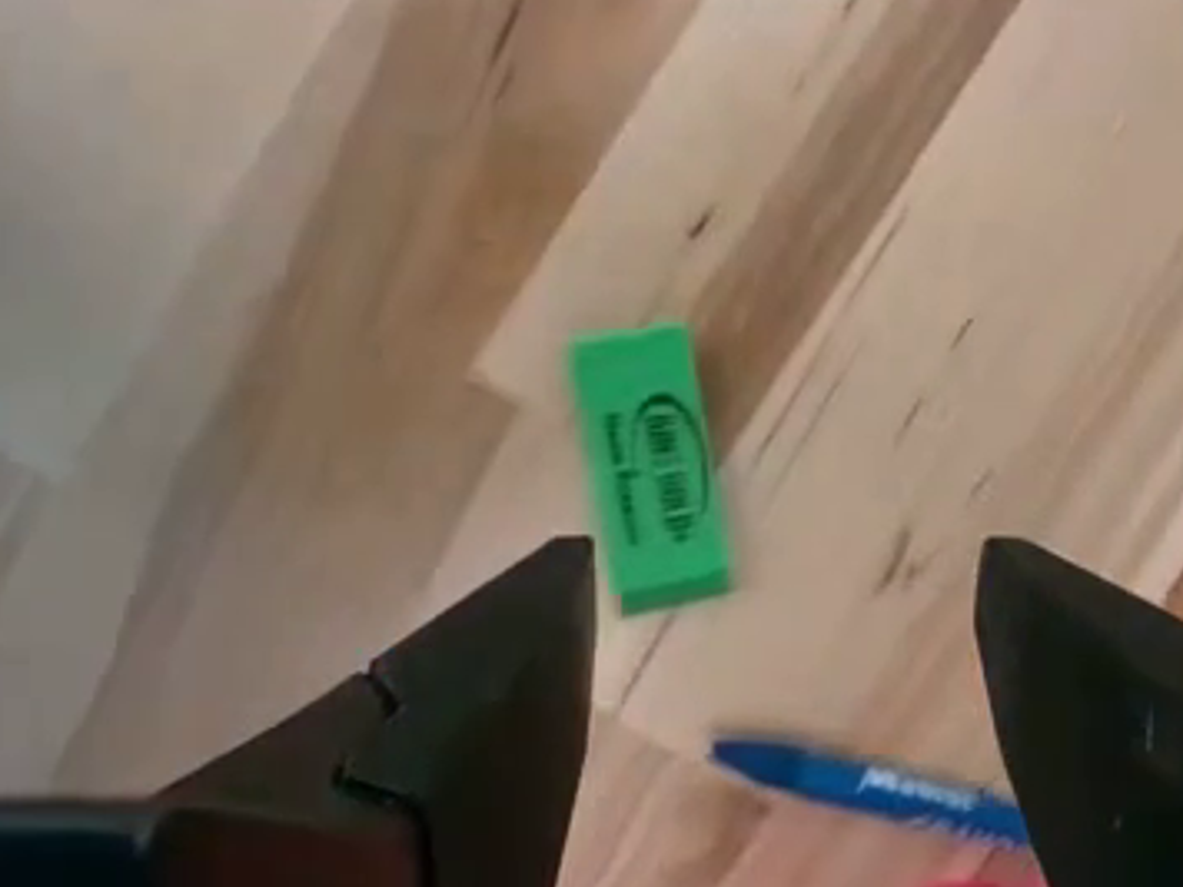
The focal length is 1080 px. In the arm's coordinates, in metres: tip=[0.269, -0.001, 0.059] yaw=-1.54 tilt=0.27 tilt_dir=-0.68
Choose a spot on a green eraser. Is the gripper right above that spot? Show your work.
Green eraser: pixel (629, 367)
Where the gripper would land: (697, 459)
Offset right in the image ≈ -0.011 m
Offset up in the image ≈ 0.015 m
Image right, in the arm's axes = (cos(yaw), sin(yaw)) = (cos(-1.54), sin(-1.54)) = (0.031, -1.000)
Image up, in the arm's axes = (-sin(yaw), cos(yaw)) = (1.000, 0.031)
Move = offset right · image right + offset up · image up = -0.011 · (0.031, -1.000) + 0.015 · (1.000, 0.031) = (0.015, 0.011) m
Target = tip + move = (0.269, -0.001) + (0.015, 0.011) = (0.284, 0.010) m
Length of the move = √(0.015² + 0.011²) = 0.019 m
Lined up (within 0.02 m)? 0.019 < 0.02, so yes
